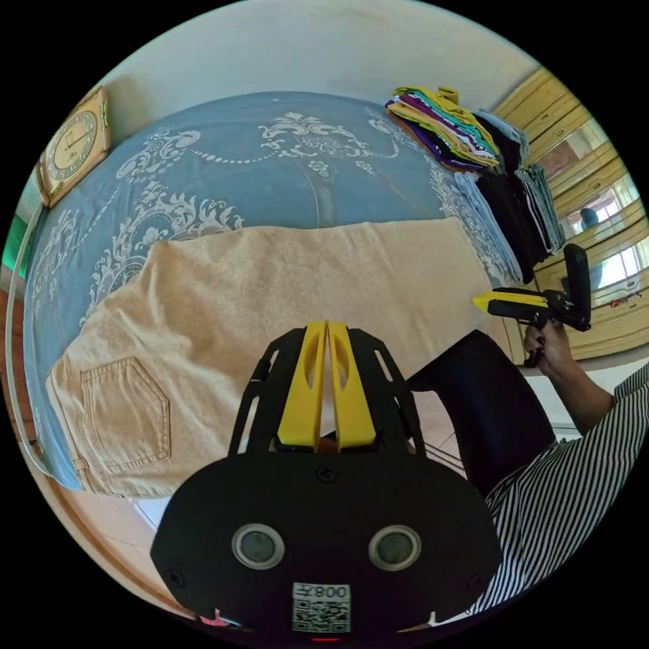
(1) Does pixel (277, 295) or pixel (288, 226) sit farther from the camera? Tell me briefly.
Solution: Pixel (288, 226), I'd say.
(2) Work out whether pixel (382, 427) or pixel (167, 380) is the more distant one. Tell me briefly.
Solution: Probably pixel (167, 380).
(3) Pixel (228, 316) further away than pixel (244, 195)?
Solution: Nope.
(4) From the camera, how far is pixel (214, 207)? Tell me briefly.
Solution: 24.9 cm from the camera.
